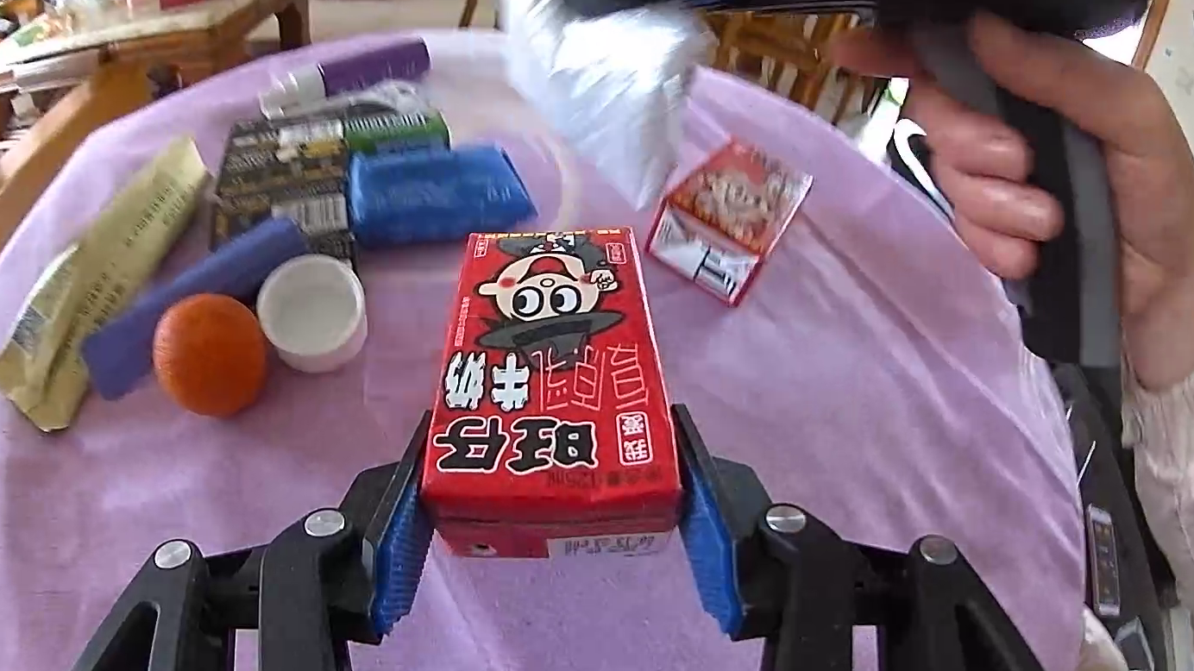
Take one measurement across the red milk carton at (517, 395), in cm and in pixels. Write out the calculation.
Actual size ≈ 4.8 cm
Opposite edges: (435, 399), (665, 388)
Apparent size = √((665 - 435)² + (399 - 388)²) = 230 px
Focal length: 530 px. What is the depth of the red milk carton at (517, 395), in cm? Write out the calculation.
Depth = focal length × actual size / apparent size = 530 × 4.8 / 230 = 11.1 cm
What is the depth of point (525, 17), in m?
0.146
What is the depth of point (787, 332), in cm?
20.3
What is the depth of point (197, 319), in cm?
13.0
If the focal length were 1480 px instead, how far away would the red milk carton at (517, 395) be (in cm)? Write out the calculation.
Depth = focal length × actual size / apparent size = 1480 × 4.8 / 230 = 30.9 cm
